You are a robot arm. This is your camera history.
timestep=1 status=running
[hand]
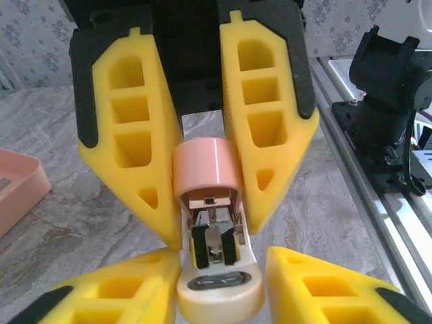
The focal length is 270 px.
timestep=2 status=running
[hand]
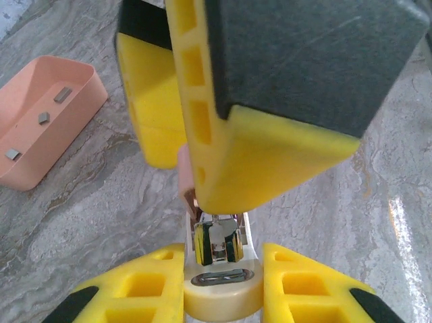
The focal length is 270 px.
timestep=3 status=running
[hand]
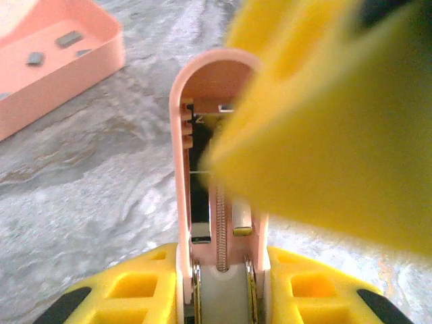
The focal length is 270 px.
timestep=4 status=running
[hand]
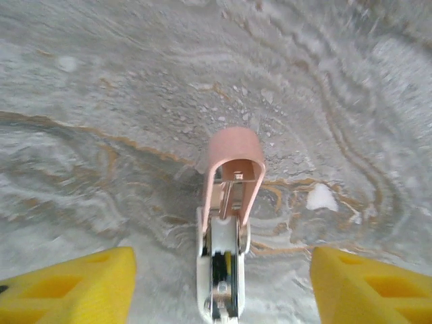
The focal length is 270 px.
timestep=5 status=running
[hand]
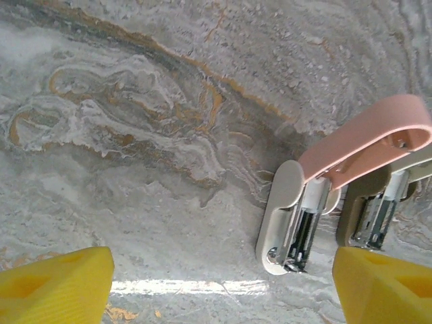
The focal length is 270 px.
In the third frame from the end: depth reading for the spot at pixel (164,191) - 23.4 centimeters
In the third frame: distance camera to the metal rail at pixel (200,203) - 7.8 centimeters
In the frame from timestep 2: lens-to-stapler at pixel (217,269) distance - 7.3 centimeters
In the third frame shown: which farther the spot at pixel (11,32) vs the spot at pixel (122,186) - the spot at pixel (11,32)
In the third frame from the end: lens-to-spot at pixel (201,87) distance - 7.0 centimeters
